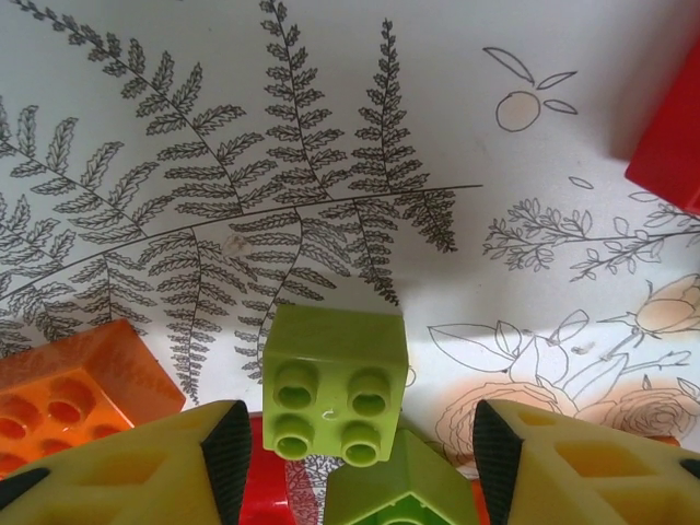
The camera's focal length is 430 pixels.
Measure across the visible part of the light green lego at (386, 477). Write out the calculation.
True span ≈ 4.0 cm
Edges: (328, 477), (463, 477)
Span in the image = 463 - 328 = 135 px
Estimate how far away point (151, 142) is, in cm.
9.0
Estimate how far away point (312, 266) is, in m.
0.10
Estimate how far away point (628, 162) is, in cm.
8.8
